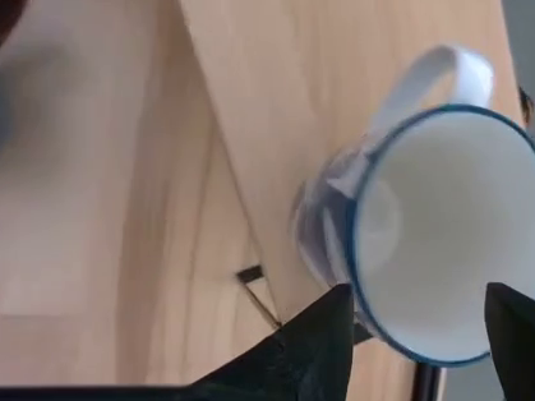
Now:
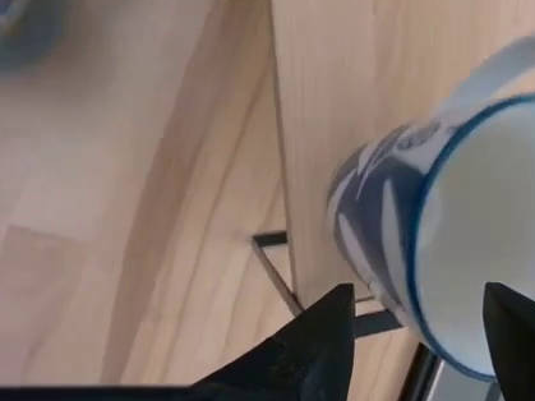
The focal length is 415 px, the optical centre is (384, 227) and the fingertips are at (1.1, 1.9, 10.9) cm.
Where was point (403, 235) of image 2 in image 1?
[347, 258]
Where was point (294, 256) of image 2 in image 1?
[271, 287]
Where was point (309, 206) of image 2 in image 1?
[277, 236]
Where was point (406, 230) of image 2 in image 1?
[347, 254]
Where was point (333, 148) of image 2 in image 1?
[288, 180]
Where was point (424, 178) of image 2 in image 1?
[353, 202]
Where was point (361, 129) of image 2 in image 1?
[310, 158]
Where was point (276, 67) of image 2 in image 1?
[217, 121]
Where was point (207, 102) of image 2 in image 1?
[165, 158]
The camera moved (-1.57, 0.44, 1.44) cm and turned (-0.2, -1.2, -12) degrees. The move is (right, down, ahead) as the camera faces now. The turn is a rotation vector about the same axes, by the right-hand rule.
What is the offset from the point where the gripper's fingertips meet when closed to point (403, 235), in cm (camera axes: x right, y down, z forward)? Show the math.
Match in image 1: (347, 258)
Lens distortion: small
With the camera's turn undone = (347, 258) rotated by (0.2, 1.2, 12) degrees = (350, 249)
Shift in x = 350 − 403 = -53 px
Pixels from centre = 350 − 384 = -34 px
Depth = (focal length × move right − pixels from centre × move ahead) ÷ shift = (415 × (-1.57) − (-34) × 1.44) ÷ (-53) = (-651.55 − (-48.96)) ÷ (-53) = -602.59 ÷ (-53) = 11.4 cm
Right of the camera = (x − centre x) × depth ÷ focal length = (403 − 384) × 11.4 ÷ 415 = 0.5 cm
Down from the camera = (y − centre y) × depth ÷ focal length = (235 − 227) × 11.4 ÷ 415 = 0.2 cm
Offset = (right, down, depth) − fingertips = (0.5, 0.2, 11.4) − (1.1, 1.9, 10.9) = (-0.6, -1.7, 0.5) cm
If I closed now, would that point be between the fingertips? maybe
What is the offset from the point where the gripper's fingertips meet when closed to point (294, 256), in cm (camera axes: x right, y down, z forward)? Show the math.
Match in image 1: (271, 287)
Lens distortion: small
With the camera's turn undone = (271, 287) rotated by (0.2, 1.2, 12) degrees = (270, 261)
Shift in x = 270 − 294 = -24 px
Pixels from centre = 270 − 384 = -114 px
Depth = (focal length × move right − pixels from centre × move ahead) ÷ shift = (415 × (-1.57) − (-114) × 1.44) ÷ (-24) = (-651.55 − (-164.16)) ÷ (-24) = -487.39 ÷ (-24) = 20.3 cm
Right of the camera = (x − centre x) × depth ÷ focal length = (294 − 384) × 20.3 ÷ 415 = -4.4 cm
Down from the camera = (y − centre y) × depth ÷ focal length = (256 − 227) × 20.3 ÷ 415 = 1.4 cm
Offset = (right, down, depth) − fingertips = (-4.4, 1.4, 20.3) − (1.1, 1.9, 10.9) = (-5.5, -0.5, 9.4) cm
If I closed now, would that point be between the fingertips? no
